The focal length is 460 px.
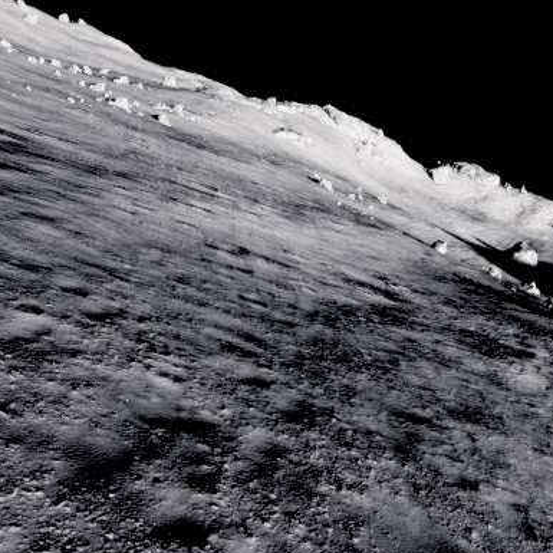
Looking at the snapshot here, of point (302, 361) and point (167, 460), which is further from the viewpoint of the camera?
point (302, 361)

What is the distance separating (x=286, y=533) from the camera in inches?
219

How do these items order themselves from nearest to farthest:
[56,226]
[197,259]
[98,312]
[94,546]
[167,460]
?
[94,546] < [167,460] < [98,312] < [56,226] < [197,259]

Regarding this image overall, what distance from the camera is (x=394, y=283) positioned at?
2513 cm

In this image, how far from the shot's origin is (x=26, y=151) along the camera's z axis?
1949 centimetres

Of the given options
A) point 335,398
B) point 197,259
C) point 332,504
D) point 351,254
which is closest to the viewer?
point 332,504

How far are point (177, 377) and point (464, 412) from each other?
789 centimetres

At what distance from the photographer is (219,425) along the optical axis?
710 cm

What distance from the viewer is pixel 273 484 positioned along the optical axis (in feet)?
20.8

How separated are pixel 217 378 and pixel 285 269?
1046 centimetres

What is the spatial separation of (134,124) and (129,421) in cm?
4532

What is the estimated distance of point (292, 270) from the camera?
18800mm

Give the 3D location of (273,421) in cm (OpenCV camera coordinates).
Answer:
(-7, 241, 788)

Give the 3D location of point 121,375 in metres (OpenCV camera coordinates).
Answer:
(-2.45, 1.54, 7.19)

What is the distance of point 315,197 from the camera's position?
4889 cm

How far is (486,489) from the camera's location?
28.8 feet

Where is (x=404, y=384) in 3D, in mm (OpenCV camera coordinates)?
(3265, 2747, 12267)

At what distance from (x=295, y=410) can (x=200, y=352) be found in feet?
6.96

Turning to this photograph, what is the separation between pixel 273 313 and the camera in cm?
1323

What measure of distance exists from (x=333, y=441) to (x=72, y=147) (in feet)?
75.3

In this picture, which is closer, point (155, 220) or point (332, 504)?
point (332, 504)

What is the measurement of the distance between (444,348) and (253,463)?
12638 millimetres
